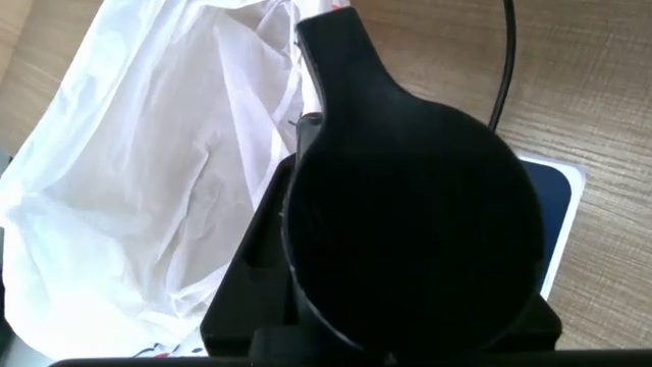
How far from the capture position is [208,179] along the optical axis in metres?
0.296

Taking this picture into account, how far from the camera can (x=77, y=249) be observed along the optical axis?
0.260 metres

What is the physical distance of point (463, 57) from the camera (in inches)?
8.61

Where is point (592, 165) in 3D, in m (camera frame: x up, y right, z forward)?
(0.009, 0.147, 0.179)

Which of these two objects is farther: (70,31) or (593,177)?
(70,31)

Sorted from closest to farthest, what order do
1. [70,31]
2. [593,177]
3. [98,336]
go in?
1. [593,177]
2. [98,336]
3. [70,31]

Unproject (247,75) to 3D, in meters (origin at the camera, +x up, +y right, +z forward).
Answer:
(0.091, -0.065, 0.283)

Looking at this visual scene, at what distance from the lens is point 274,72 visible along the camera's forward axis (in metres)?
0.272

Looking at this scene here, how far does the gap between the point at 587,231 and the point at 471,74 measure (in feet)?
0.372

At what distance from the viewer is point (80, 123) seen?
0.251 m

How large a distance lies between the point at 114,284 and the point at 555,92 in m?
0.345

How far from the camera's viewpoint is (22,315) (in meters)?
0.220

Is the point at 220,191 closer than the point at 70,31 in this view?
Yes

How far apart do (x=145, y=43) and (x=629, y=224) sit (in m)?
0.338

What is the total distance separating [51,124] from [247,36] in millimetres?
166

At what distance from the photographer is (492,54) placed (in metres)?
0.211

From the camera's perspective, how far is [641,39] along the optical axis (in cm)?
18.0
